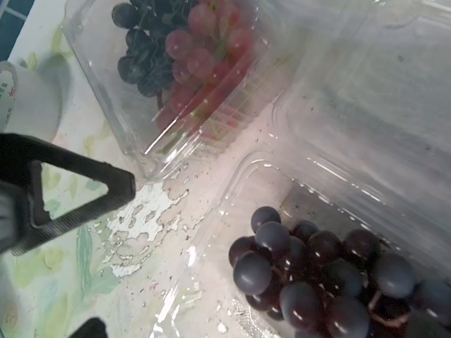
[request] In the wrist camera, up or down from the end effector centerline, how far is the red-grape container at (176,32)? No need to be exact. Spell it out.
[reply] up: six centimetres
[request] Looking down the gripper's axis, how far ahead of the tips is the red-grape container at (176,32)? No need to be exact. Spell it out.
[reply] fifteen centimetres
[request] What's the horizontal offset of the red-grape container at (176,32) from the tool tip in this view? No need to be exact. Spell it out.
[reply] left: five centimetres
